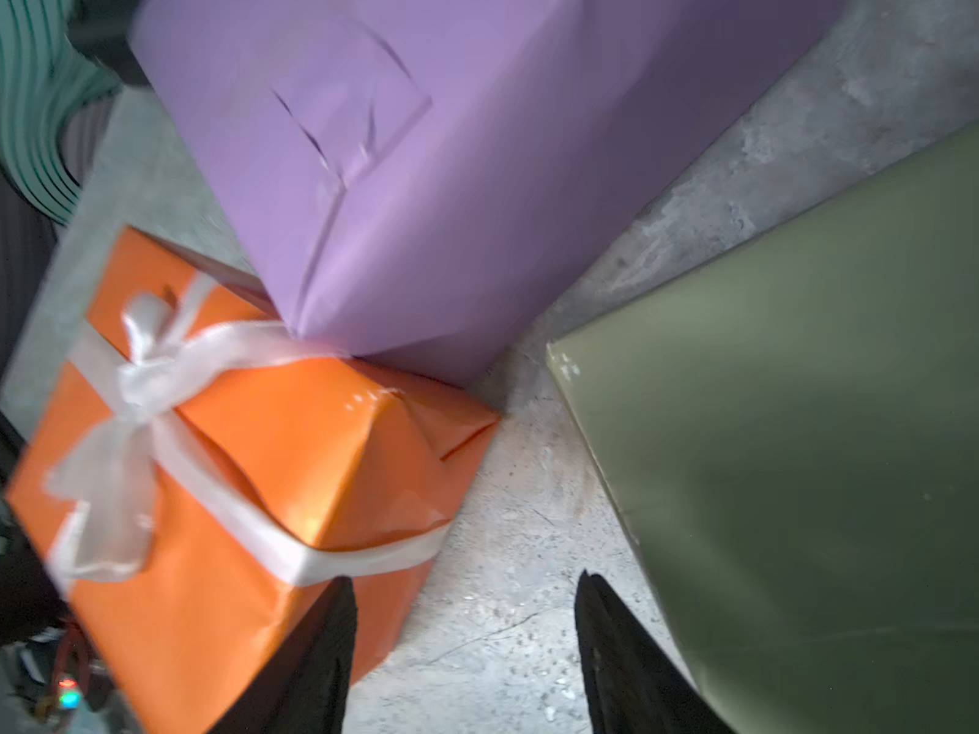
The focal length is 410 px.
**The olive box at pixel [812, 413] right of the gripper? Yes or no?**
Yes.

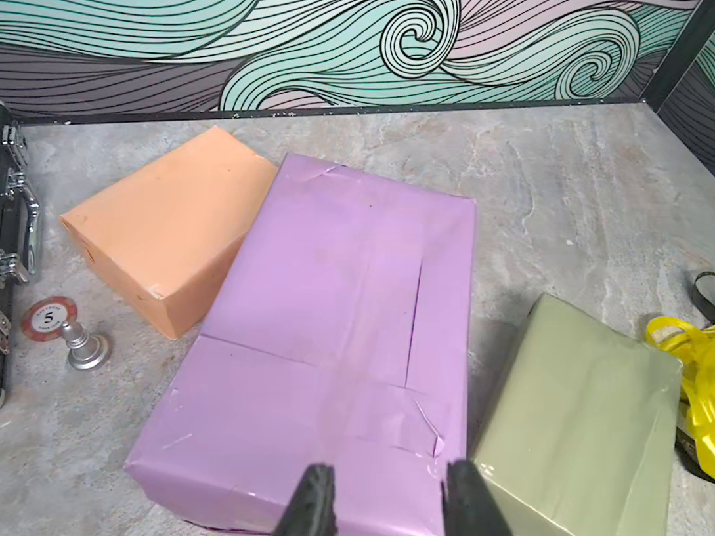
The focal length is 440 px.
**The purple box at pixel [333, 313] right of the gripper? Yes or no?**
No.

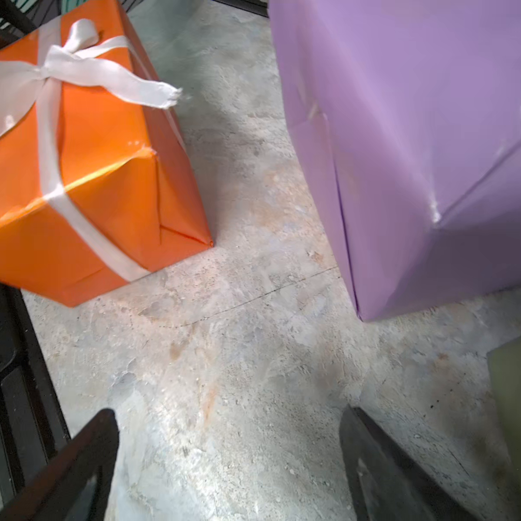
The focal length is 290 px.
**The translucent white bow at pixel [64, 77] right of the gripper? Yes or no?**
No.

